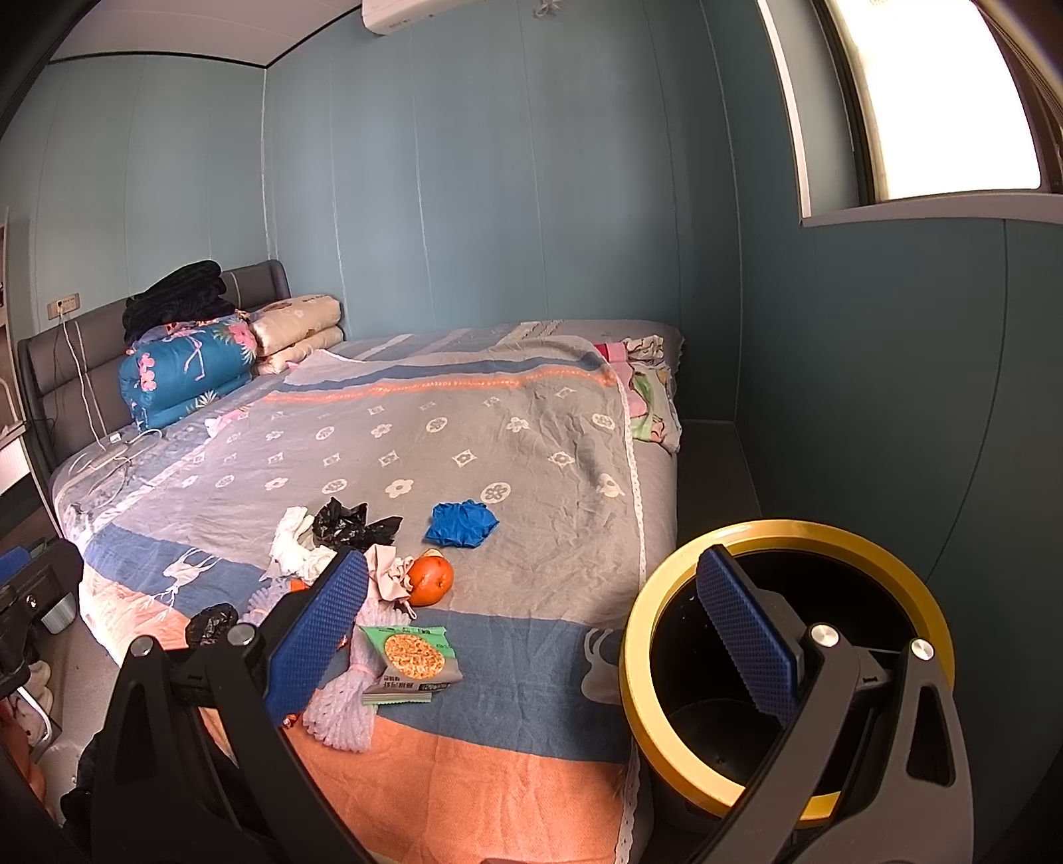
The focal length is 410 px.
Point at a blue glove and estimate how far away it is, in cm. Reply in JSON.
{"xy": [463, 523], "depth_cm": 45.8}
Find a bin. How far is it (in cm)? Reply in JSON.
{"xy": [681, 709], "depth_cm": 26.4}
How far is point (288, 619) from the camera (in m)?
0.072
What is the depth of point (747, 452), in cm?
142.2
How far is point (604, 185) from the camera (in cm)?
149.3
